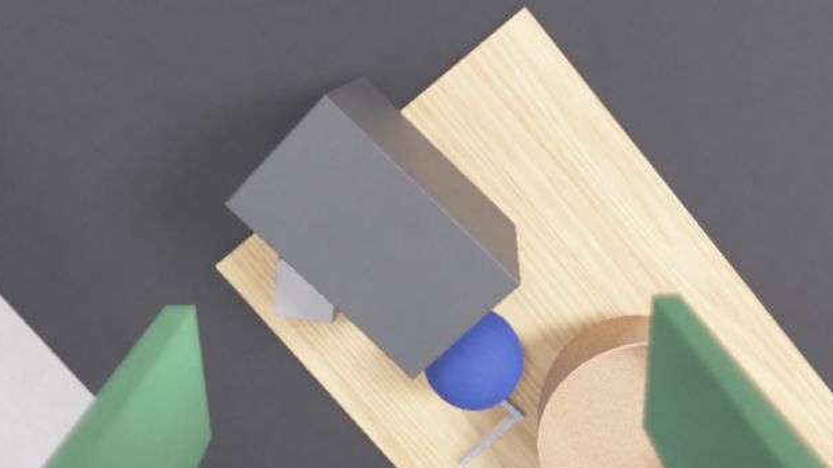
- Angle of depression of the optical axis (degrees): 70°
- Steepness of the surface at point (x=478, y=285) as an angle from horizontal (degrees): 0°
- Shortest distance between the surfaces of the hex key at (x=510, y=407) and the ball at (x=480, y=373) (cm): 1.7 cm
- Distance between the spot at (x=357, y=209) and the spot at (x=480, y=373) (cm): 11.7 cm
